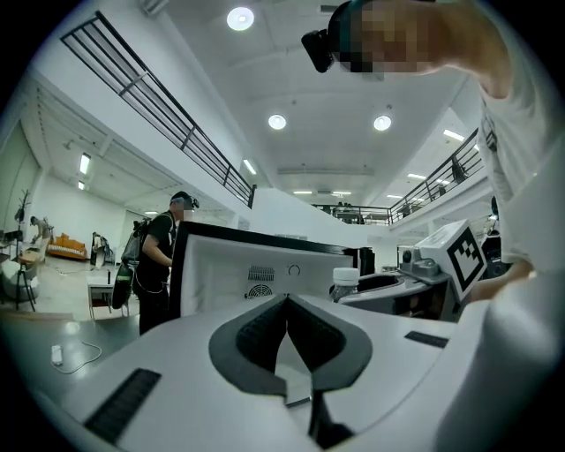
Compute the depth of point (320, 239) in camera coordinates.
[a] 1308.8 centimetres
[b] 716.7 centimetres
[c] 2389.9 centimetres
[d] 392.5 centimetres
d
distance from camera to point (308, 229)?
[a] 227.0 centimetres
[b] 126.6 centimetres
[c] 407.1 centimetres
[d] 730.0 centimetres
c
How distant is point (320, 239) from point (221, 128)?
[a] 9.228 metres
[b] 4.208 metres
b
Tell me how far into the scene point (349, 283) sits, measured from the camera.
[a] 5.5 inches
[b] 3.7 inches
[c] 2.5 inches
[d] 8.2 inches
a
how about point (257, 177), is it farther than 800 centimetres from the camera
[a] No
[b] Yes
a
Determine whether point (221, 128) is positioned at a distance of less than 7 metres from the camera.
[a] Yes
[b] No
a
